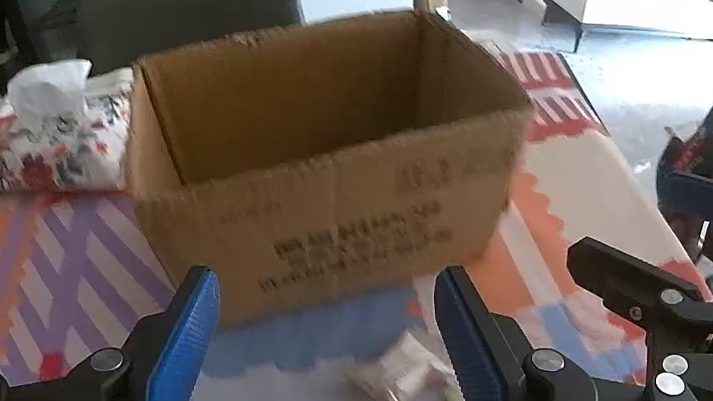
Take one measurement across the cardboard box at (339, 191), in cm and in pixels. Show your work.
True span ≈ 19.5 cm
Edges: (299, 27), (363, 287)
Span in pixels = sqrt((363 - 299)^2 + (287 - 27)^2) = 268 px
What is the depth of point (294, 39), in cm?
32.2
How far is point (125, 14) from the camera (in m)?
0.618
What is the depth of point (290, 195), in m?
0.221
